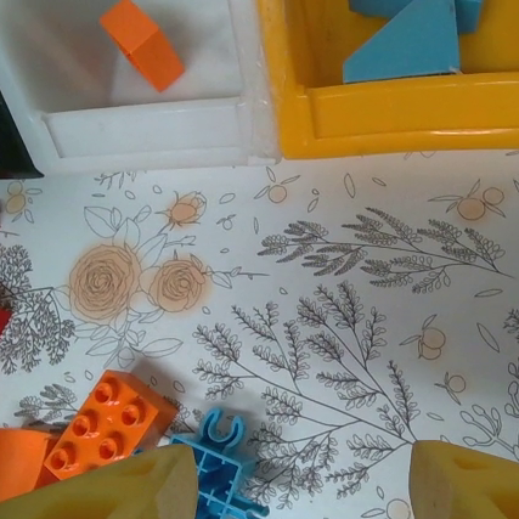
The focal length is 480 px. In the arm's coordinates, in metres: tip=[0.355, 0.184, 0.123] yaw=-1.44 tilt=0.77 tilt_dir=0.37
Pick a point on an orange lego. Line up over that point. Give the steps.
Orange lego: at (133, 29)
Spot straight below the gripper: (359, 448)
Error right in the picture ≈ -0.098 m
Error up in the picture ≈ 0.198 m
Picture right, in the arm's axes = (cos(yaw), sin(yaw)) = (cos(-1.44), sin(-1.44)) = (0.130, -0.991)
Picture up, in the arm's axes = (-sin(yaw), cos(yaw)) = (0.991, 0.130)
Move = error right × picture right + error up × picture up = -0.098 × (0.130, -0.991) + 0.198 × (0.991, 0.130) = (0.183, 0.123) m
New position = tip + move = (0.355, 0.184) + (0.183, 0.123) = (0.538, 0.307) m
Length of the move = √(0.183² + 0.123²) = 0.220 m
Lined up before moving (within 0.02 m)? 0.220 ≥ 0.02, so no
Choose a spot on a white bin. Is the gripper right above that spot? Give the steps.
White bin: at (88, 113)
Spot straight below the gripper: (359, 448)
Error right in the picture ≈ -0.108 m
Error up in the picture ≈ 0.143 m
Picture right, in the arm's axes = (cos(yaw), sin(yaw)) = (cos(-1.44), sin(-1.44)) = (0.130, -0.991)
Picture up, in the arm's axes = (-sin(yaw), cos(yaw)) = (0.991, 0.130)
Move = error right × picture right + error up × picture up = -0.108 × (0.130, -0.991) + 0.143 × (0.991, 0.130) = (0.128, 0.126) m
New position = tip + move = (0.355, 0.184) + (0.128, 0.126) = (0.483, 0.310) m
Length of the move = √(0.128² + 0.126²) = 0.180 m
Lined up (within 0.02 m)? 0.180 ≥ 0.02, so no
